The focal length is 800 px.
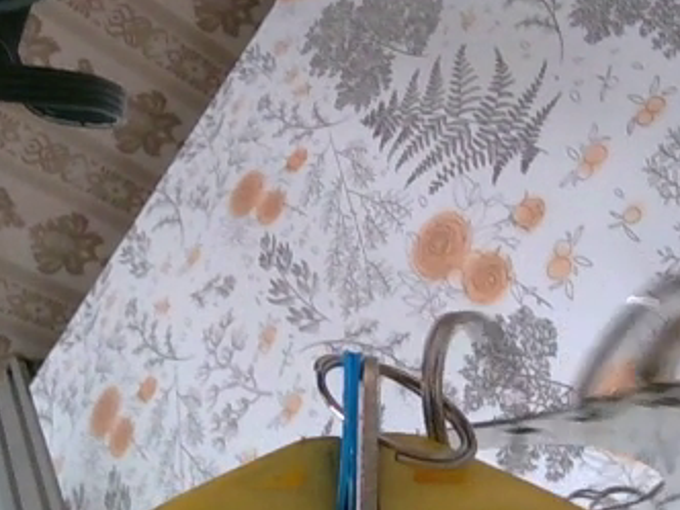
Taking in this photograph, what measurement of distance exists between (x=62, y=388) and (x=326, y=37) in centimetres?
37.7

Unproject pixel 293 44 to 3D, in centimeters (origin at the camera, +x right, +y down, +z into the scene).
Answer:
(-3.9, -17.8, 66.3)

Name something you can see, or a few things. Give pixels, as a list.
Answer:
- keyring (457,425)
- blue-headed key (353,431)

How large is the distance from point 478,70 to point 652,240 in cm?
17.4

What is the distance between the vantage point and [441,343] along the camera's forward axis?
1.328ft

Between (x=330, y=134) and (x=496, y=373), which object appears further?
(x=330, y=134)

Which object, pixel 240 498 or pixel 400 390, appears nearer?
pixel 240 498

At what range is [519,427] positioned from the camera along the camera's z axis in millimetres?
359

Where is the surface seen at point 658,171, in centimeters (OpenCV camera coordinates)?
(14.8, -3.9, 36.7)

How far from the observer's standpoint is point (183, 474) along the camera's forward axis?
1.757 feet

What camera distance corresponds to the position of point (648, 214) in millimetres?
363

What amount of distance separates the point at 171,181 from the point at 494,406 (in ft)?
1.41

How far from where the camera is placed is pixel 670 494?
310mm

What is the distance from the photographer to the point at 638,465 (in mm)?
324

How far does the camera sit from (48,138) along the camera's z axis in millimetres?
737

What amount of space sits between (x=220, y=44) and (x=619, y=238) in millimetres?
518

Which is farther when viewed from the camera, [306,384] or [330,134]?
[330,134]

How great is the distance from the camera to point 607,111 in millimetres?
401
